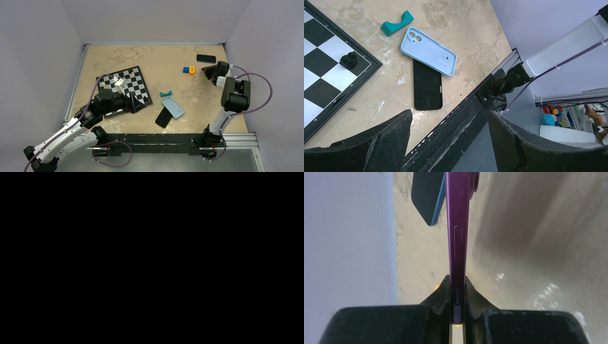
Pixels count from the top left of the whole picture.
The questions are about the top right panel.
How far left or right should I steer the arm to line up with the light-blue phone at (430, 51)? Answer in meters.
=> 0.06 meters left
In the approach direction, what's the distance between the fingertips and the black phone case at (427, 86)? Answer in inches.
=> 7 inches
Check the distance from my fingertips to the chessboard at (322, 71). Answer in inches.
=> 9 inches
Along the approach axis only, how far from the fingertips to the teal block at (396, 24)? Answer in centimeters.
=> 25 centimeters
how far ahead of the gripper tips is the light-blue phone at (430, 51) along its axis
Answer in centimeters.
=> 25 centimeters
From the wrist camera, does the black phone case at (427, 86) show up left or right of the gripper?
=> left
